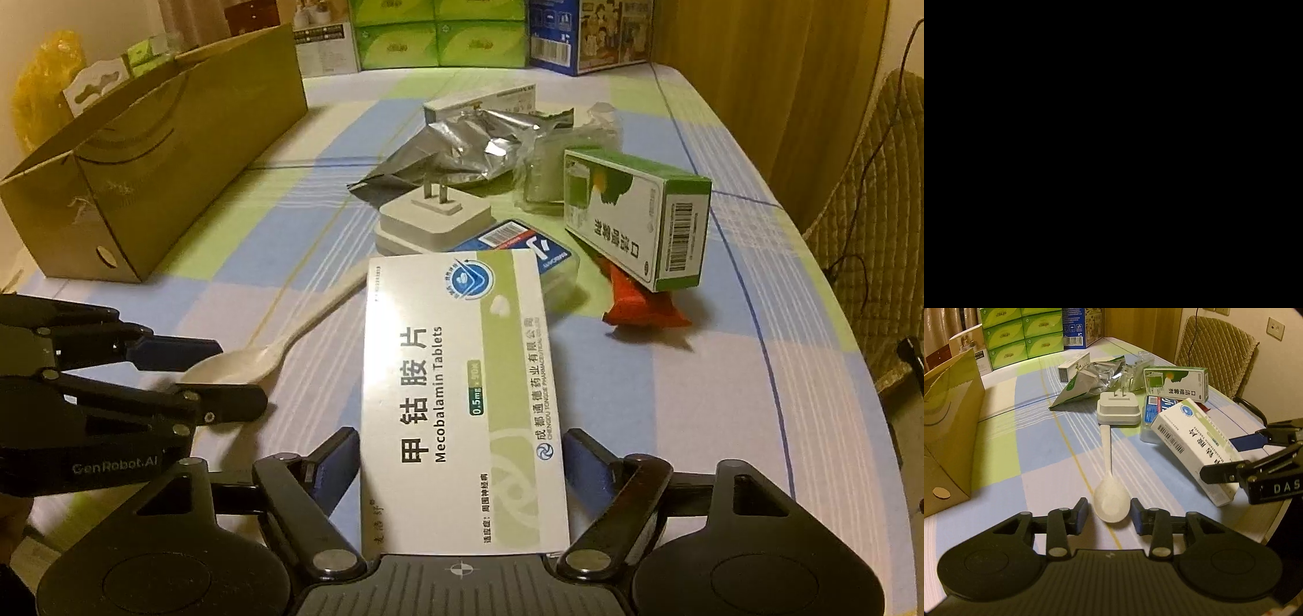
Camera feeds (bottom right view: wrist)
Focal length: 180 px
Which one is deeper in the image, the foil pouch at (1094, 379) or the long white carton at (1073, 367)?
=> The long white carton
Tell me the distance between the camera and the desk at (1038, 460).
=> 0.213m
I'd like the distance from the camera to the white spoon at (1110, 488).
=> 0.168m
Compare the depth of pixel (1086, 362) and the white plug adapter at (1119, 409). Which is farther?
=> Pixel (1086, 362)
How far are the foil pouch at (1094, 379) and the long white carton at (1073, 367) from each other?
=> 0.100m
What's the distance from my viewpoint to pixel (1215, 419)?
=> 0.283m
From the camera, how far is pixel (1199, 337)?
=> 0.668m
